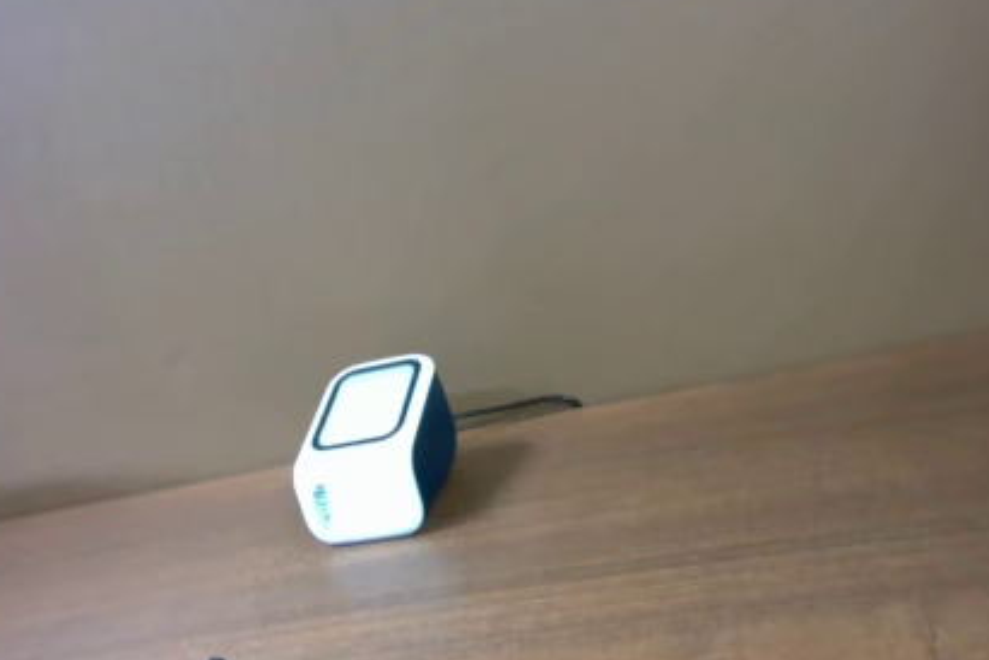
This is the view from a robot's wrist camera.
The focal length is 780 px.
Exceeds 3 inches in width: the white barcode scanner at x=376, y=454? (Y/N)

Y.

